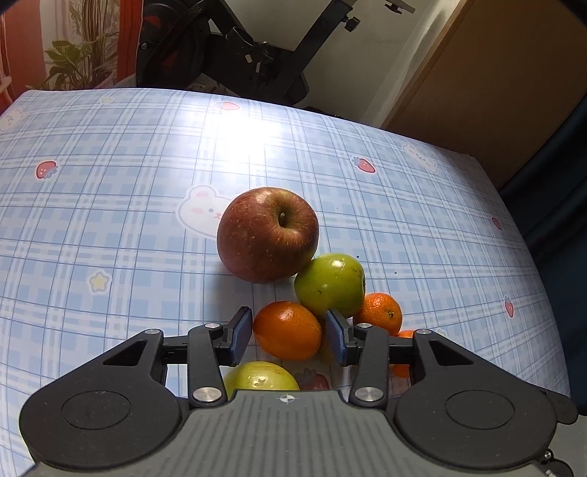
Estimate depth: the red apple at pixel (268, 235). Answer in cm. roughly 15.2 cm
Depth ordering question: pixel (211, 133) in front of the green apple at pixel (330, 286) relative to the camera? nope
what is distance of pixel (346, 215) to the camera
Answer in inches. roughly 10.1 in
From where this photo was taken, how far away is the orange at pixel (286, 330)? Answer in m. roughly 0.155 m
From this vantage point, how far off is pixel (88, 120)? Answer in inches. roughly 8.9 in
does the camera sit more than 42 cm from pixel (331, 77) yep
